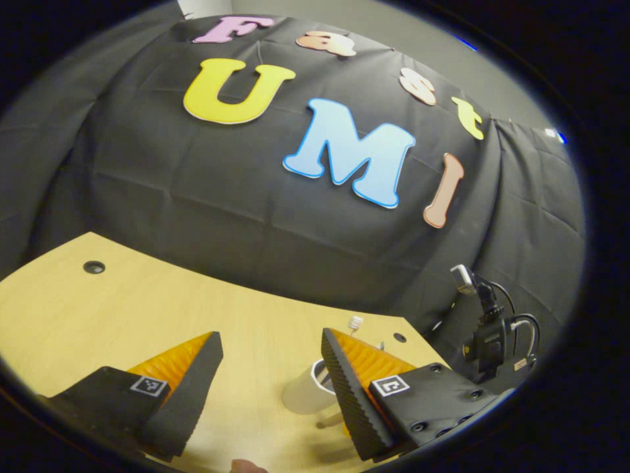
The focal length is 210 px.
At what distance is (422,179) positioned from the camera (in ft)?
2.58

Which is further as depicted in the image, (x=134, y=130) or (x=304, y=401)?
(x=134, y=130)

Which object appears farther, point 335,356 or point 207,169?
point 207,169

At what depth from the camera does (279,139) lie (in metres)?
0.65

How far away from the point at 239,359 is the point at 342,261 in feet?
1.81

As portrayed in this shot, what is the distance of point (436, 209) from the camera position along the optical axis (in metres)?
0.81

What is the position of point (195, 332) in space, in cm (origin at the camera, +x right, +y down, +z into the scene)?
(-23.1, 22.2, 33.0)

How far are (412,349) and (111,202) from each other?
4.162ft

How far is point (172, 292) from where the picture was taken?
408 millimetres

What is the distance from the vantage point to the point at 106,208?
0.48 meters

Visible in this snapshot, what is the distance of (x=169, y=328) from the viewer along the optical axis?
0.984ft

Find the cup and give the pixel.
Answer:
[307, 393]

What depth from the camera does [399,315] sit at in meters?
0.93

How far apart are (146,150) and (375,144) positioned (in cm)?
84.0

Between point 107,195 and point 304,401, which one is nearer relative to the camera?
point 304,401

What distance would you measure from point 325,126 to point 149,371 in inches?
32.28

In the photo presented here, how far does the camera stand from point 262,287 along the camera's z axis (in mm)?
739

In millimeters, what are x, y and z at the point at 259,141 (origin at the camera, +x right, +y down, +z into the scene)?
(-174, -371, 634)
